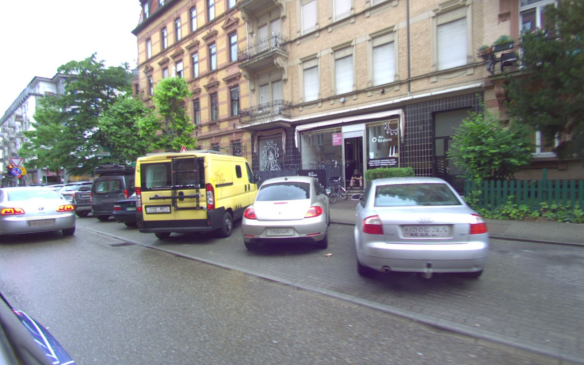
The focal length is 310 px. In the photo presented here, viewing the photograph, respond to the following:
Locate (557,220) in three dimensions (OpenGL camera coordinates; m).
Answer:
(6.41, -0.88, -7.57)

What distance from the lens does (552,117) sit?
7.49 meters

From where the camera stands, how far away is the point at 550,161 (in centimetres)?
1038

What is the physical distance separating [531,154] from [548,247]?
3794 millimetres

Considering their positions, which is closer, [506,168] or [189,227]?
[189,227]

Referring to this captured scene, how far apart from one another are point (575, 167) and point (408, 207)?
9.72 meters

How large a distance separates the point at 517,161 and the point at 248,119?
15259mm

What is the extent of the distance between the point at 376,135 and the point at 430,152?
3.19 m

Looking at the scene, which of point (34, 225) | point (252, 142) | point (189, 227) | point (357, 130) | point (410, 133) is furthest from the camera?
point (252, 142)

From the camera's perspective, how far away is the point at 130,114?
2366 cm

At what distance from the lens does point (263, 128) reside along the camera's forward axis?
18651 mm

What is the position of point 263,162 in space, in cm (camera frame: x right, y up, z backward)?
(-184, 122, -1996)

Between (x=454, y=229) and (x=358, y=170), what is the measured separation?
519 inches

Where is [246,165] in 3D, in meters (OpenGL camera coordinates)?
(-1.50, 0.54, -10.28)

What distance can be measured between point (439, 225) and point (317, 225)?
2.57 m

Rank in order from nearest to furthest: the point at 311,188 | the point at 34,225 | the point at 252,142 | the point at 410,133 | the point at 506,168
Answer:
the point at 311,188, the point at 34,225, the point at 506,168, the point at 410,133, the point at 252,142

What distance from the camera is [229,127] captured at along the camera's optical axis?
854 inches

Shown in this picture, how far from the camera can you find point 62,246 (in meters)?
7.80

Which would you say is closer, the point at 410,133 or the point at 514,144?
the point at 514,144

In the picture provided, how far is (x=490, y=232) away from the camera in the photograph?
12.1ft

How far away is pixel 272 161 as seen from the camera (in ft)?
64.7

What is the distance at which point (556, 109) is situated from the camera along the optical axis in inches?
318

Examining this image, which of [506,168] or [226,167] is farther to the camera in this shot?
[506,168]
